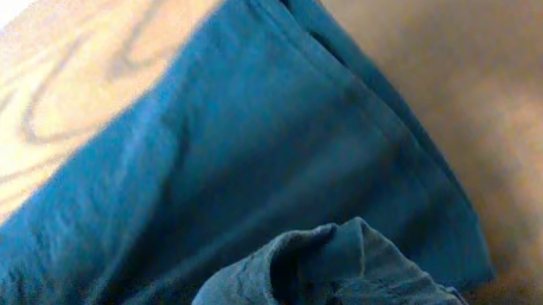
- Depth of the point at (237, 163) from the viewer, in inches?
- about 11.4 in
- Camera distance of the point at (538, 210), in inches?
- about 8.4 in
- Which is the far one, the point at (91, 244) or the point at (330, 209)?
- the point at (91, 244)
